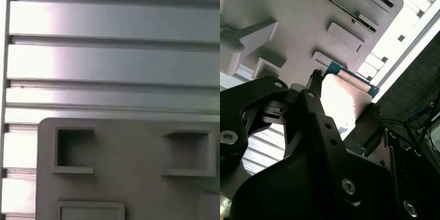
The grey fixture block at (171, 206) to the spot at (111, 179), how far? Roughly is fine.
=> approximately 0.06 metres
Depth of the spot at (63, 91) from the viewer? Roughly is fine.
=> approximately 0.33 metres
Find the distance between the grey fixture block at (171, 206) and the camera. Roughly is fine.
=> approximately 0.31 metres
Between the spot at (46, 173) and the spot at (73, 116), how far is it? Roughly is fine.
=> approximately 0.06 metres
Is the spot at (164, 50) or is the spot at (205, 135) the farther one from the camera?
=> the spot at (164, 50)
